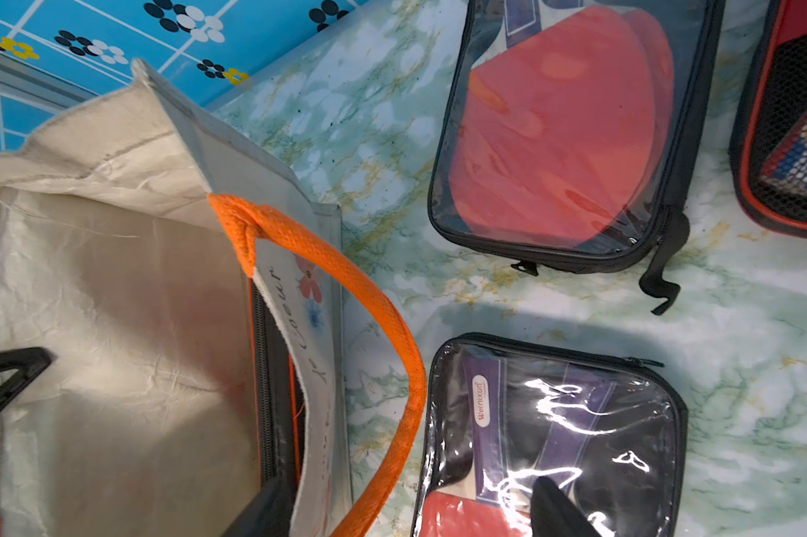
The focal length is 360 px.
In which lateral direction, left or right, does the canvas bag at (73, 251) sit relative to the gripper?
left
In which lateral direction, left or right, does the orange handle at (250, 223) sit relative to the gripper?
left
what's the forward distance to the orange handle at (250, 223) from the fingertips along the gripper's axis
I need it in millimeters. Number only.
90
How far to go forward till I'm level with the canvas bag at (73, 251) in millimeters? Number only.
171
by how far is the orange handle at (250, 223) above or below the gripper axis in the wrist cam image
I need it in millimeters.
up: 45
